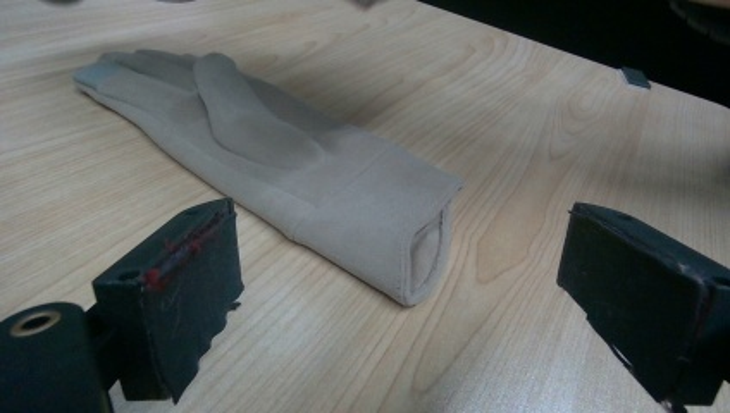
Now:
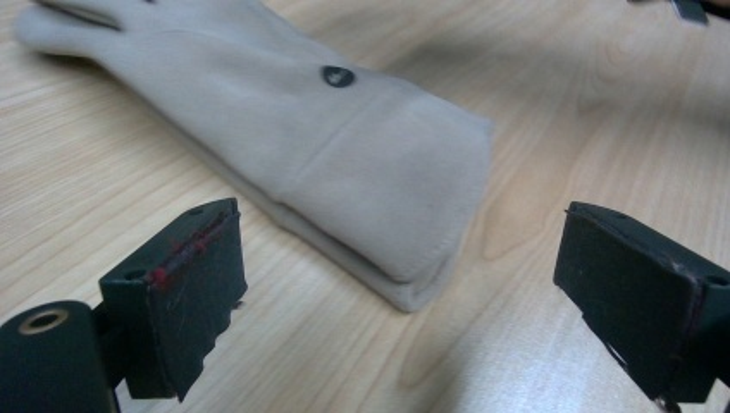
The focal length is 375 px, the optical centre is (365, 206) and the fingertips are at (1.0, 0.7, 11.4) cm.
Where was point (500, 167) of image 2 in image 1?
[487, 204]
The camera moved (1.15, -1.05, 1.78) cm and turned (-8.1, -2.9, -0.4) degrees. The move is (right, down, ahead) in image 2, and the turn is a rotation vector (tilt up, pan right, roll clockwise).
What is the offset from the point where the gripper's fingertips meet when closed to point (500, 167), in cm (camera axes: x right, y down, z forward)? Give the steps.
Same point in image 1: (487, 204)
Lens distortion: small
Without the rotation = (487, 204) rotated by (8.1, 2.9, 0.4) degrees = (510, 151)
Shift in y = 151 - 167 = -16 px
Pixels from centre = 151 - 206 = -55 px
Depth = (focal length * move down - pixels from centre * move ahead) / shift = (375 * (-1.05) - (-55) * 1.78) / (-16) = (-393.75 - (-97.9)) / (-16) = -295.85 / (-16) = 18.5 cm
Right of the camera = (x - centre x) * depth / focal length = (500 - 365) * 18.5 / 375 = 6.7 cm
Down from the camera = (y - centre y) * depth / focal length = (167 - 206) * 18.5 / 375 = -1.9 cm
From the fingertips = (right, down, depth) - fingertips = (6.7, -1.9, 18.5) - (1.0, 0.7, 11.4) = (5.7, -2.6, 7.1) cm
Between the fingers? no
